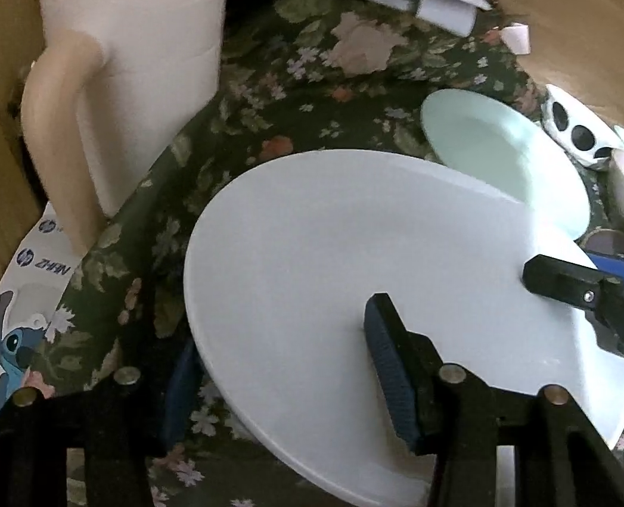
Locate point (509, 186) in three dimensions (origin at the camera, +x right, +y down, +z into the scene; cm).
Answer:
(16.7, -5.2, 27.3)

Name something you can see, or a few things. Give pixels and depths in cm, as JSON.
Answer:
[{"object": "floral tablecloth", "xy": [290, 95], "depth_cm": 26.9}, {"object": "mint-green plate", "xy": [498, 148], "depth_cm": 30.3}, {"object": "large white plate", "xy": [350, 256], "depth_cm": 15.0}, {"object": "beige handle", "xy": [55, 115], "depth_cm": 8.2}]

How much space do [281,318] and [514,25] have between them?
0.379m

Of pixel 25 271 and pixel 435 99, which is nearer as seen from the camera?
pixel 25 271

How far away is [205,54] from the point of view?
0.130m

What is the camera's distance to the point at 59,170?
3.76 inches

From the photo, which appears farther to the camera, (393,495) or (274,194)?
(274,194)

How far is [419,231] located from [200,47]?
12.7 cm

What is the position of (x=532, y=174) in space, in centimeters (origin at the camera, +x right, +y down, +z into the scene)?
(20.9, -6.8, 29.4)

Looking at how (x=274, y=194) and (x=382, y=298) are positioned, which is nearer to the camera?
(x=382, y=298)

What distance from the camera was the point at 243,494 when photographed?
129mm

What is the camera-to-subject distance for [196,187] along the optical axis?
6.50 inches

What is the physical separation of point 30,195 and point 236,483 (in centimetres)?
16.6

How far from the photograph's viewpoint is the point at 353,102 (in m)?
0.280

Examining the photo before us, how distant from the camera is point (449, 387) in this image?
0.247 ft

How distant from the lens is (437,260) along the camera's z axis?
0.162m

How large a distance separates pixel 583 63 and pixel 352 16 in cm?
38.7

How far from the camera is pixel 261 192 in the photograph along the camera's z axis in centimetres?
14.5
